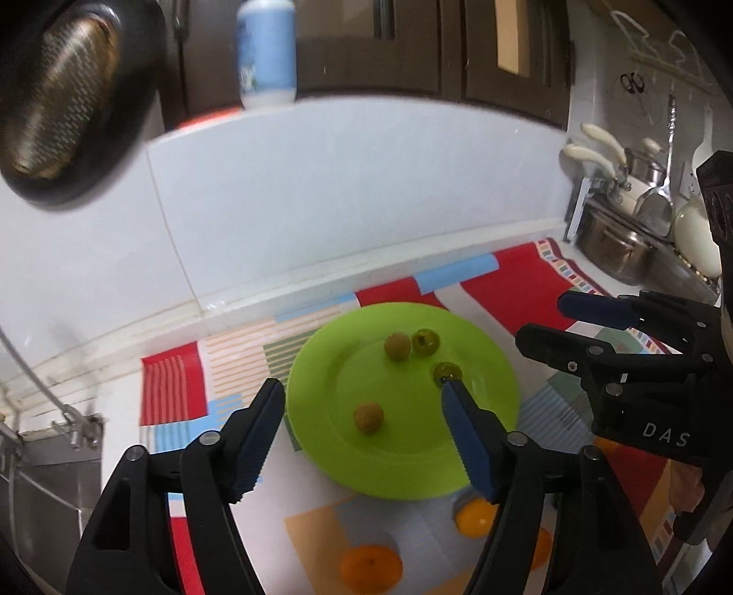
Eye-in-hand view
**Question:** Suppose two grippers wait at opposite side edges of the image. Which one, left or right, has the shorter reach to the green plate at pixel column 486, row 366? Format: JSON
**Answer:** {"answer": "right"}

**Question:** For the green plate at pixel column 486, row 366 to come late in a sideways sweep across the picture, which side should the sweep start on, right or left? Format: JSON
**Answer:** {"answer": "left"}

